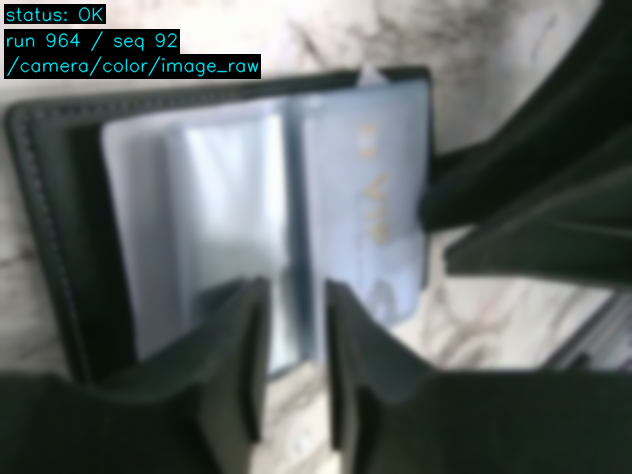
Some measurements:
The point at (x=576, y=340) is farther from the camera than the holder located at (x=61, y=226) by 0.37 metres.
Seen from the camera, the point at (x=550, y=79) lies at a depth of 0.17 metres.
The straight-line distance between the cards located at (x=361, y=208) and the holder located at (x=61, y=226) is 0.09 metres.
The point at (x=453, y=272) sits 0.17 metres from the camera.
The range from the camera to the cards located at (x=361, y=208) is 0.17 metres.
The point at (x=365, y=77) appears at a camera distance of 0.18 metres.
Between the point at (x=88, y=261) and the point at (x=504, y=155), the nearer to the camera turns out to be the point at (x=88, y=261).
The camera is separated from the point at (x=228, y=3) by 0.13 metres.
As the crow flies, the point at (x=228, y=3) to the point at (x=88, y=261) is 0.08 metres.
